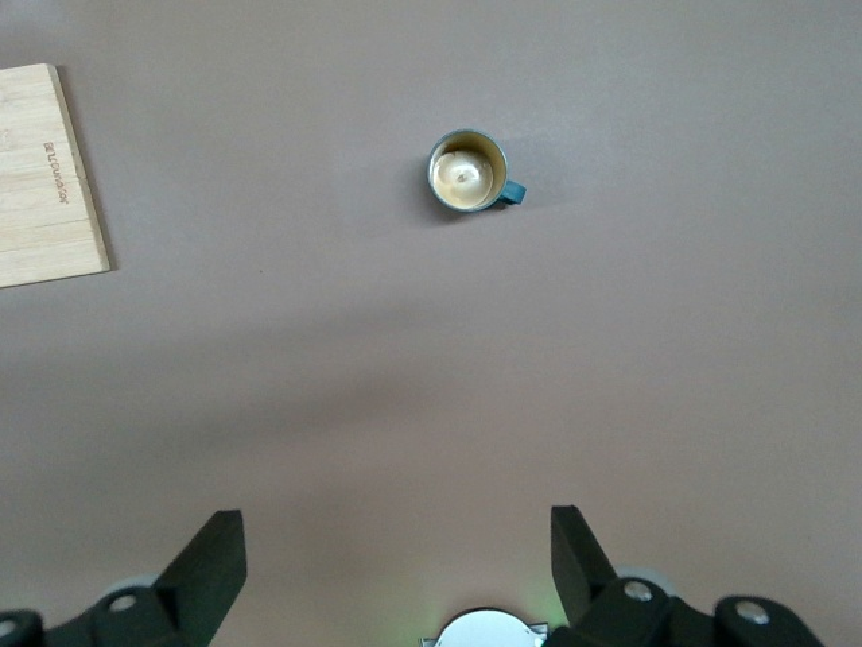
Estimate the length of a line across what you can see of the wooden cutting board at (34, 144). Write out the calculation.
Real span ≈ 23.7 cm
Edges: (23, 68), (55, 278)
Span in pixels = sqrt((55 - 23)^2 + (278 - 68)^2) = 212 px
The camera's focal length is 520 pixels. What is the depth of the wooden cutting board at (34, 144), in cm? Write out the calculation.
Depth = focal length * real span / span in pixels = 520 * 23.7 / 212 = 58.1 cm
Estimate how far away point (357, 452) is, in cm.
68.6
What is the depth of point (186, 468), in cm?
69.2
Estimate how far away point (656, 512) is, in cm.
70.0
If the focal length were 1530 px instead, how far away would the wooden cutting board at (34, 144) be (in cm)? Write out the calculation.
Depth = focal length * real span / span in pixels = 1530 * 23.7 / 212 = 171.0 cm
